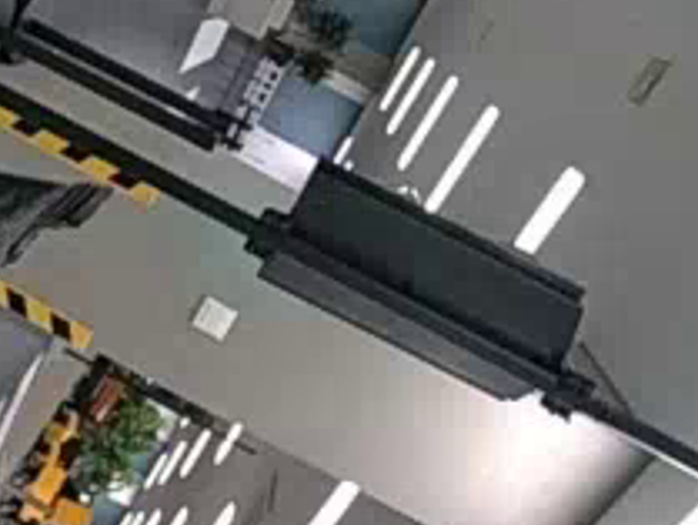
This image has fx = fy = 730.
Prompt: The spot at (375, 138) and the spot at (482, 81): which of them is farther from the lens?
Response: The spot at (375, 138).

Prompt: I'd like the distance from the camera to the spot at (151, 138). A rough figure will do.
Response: 2.4 meters.

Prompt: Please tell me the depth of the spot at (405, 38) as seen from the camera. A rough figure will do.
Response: 9.2 meters.

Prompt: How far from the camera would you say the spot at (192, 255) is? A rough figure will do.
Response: 2.3 meters.

